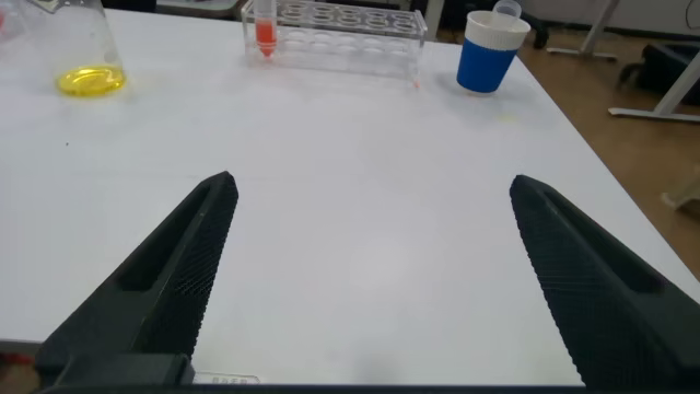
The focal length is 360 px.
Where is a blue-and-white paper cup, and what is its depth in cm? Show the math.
Pixel: (494, 39)
Endpoints: (480, 93), (498, 24)
Span in pixels = sqrt((498 - 480)^2 + (93 - 24)^2) = 71 px
True span ≈ 9.0 cm
Distance = focal length * true span / span in pixels = 360 * 9.0 / 71 = 45.6 cm
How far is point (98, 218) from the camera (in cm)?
28.6
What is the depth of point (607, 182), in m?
0.380
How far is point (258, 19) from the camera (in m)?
0.457
